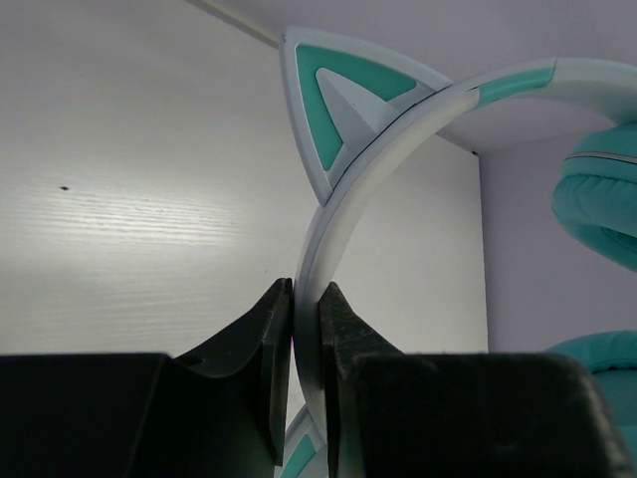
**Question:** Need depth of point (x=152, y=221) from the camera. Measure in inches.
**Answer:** Approximately 13.8 in.

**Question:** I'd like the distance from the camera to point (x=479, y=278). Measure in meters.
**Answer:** I'd say 0.848 m.

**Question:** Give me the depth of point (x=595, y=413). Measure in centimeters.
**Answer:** Depth: 3.1 cm.

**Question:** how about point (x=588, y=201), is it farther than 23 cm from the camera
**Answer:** No.

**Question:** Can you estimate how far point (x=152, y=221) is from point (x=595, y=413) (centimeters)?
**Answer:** ~36.5 cm

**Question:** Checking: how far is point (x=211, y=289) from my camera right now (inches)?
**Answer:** It's about 15.2 in away.

